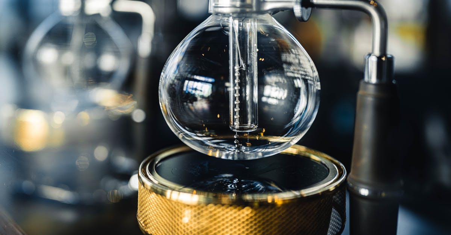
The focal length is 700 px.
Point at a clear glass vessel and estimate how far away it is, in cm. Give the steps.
Position in the image: (239, 88)
Endpoints: (159, 88), (318, 88)
Size in the image = 318 - 159 = 159 px
Physical size ≈ 10.0 cm
Depth = focal length · physical size / size in the image = 700 · 10.0 / 159 = 44.0 cm
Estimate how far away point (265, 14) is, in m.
0.440
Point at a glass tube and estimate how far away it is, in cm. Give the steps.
Position in the image: (243, 74)
Endpoints: (242, 17), (244, 131)
Size in the image = √((244 - 242)² + (131 - 17)²) = 114 px
Physical size ≈ 7.2 cm
Depth = focal length · physical size / size in the image = 700 · 7.2 / 114 = 44.2 cm
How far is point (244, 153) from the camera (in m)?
0.449
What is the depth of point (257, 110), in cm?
43.9
